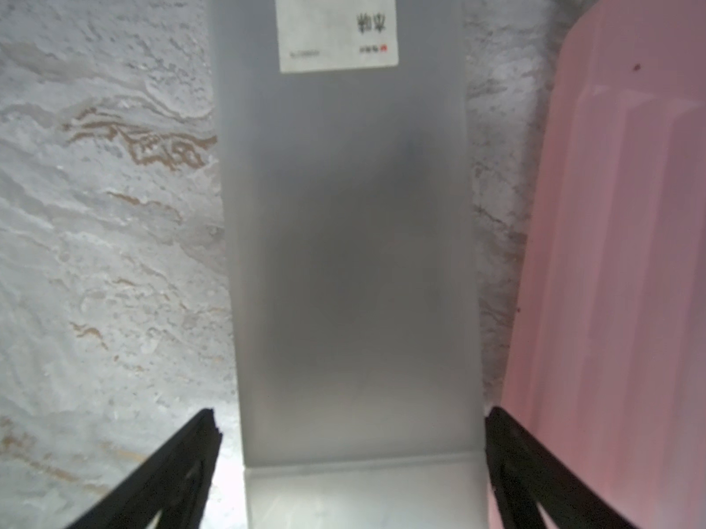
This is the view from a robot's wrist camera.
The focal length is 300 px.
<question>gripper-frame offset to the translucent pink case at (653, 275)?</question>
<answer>You'd move 3.8 in to the right, 1.6 in up and 0.8 in forward.</answer>
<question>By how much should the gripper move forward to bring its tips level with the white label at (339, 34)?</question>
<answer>1.7 in or so.</answer>
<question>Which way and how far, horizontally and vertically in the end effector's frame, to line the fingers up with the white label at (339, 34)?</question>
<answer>In the gripper frame, pointing the fingers straight at the white label at (339, 34) calls for a shift of 0.2 in to the left and 4.1 in up.</answer>
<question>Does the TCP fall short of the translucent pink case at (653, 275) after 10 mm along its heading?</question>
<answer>Yes</answer>
